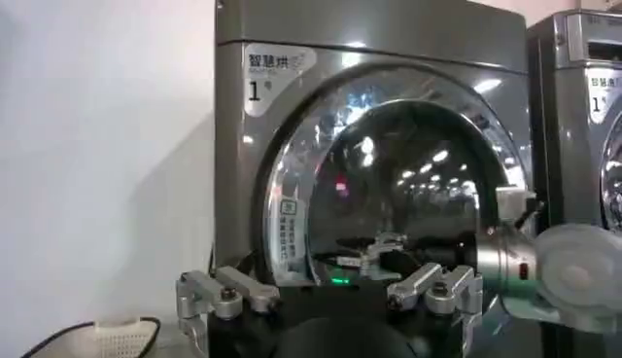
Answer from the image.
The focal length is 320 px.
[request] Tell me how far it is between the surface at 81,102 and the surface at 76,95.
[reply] ~1.1 inches
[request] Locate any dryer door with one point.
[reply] 408,184
